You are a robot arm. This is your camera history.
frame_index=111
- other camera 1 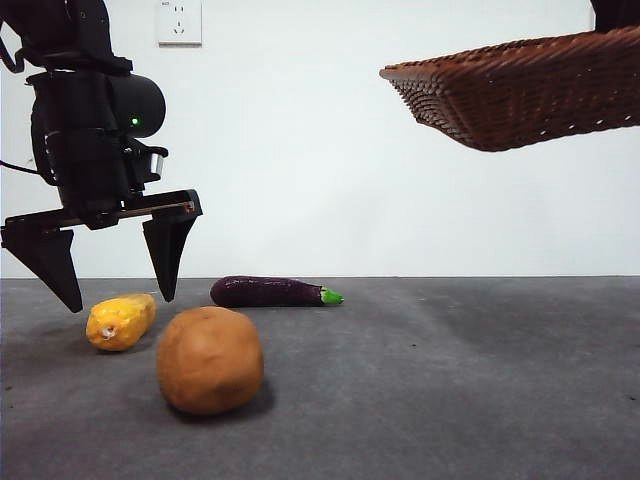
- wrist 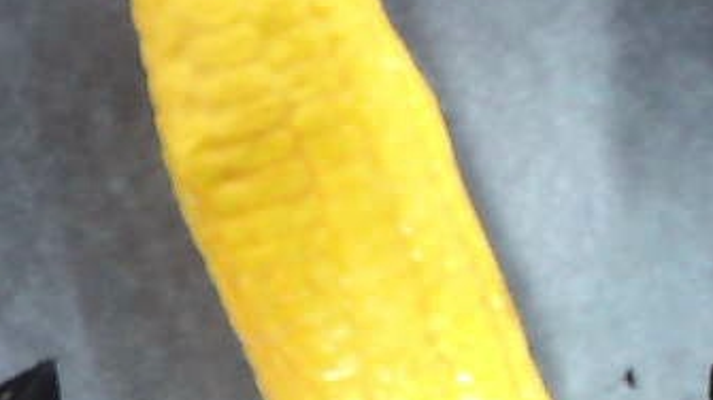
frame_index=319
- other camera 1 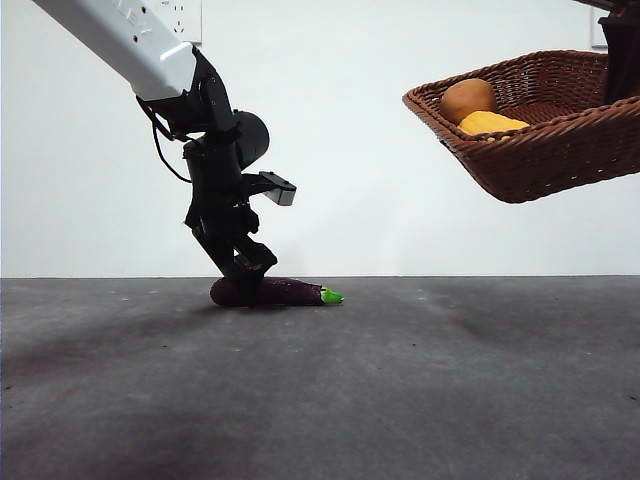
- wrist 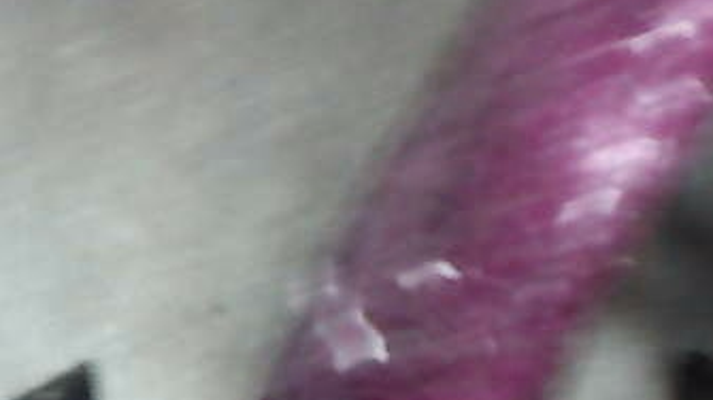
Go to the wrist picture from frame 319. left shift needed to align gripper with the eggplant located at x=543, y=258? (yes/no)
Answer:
no
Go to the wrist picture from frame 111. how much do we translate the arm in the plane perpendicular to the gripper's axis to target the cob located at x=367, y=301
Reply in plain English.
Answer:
Shift it 3 mm to the left and 12 mm up.
